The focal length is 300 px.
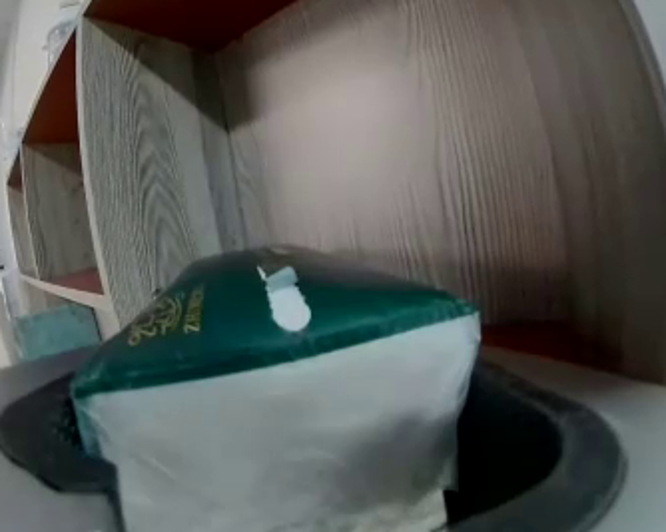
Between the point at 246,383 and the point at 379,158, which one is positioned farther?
the point at 379,158

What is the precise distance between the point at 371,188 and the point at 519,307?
0.121 meters

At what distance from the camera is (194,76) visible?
0.210 meters

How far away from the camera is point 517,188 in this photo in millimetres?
159

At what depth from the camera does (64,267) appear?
342mm

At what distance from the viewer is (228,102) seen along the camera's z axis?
23.5cm

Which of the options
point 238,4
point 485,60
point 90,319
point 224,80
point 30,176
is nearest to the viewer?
point 485,60

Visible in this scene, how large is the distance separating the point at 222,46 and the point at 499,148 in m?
0.249

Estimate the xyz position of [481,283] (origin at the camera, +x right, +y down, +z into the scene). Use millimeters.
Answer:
(93, 13, 186)

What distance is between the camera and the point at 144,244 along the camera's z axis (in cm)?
18.1

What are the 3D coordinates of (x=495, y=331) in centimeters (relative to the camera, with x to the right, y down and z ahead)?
(9.9, 4.2, 18.0)

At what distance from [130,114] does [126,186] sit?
54mm

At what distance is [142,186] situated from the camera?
178 mm

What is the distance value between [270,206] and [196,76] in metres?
0.137

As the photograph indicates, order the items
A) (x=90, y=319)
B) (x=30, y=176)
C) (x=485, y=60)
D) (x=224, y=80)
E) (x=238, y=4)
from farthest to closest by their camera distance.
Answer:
1. (x=90, y=319)
2. (x=30, y=176)
3. (x=224, y=80)
4. (x=238, y=4)
5. (x=485, y=60)

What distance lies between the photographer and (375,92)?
0.583ft

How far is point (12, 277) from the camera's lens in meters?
0.457

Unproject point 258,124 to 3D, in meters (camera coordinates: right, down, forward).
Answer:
(-0.061, -0.118, 0.227)

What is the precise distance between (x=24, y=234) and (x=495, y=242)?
32.22 inches

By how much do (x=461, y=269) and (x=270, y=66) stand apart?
21.1cm

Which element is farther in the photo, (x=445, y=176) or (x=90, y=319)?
(x=90, y=319)

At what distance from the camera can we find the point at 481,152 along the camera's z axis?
162 mm

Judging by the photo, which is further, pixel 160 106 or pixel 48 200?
pixel 48 200
